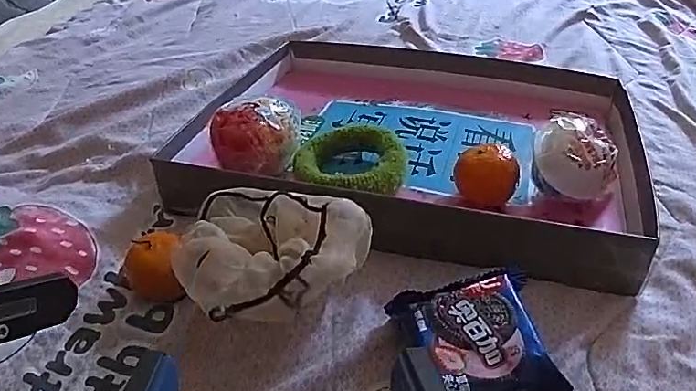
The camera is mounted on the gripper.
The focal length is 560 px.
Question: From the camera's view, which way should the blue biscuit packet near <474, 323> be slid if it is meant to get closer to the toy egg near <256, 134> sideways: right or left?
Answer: Left

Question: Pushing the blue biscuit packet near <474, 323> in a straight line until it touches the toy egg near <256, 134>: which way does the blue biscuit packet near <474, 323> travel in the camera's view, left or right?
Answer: Left

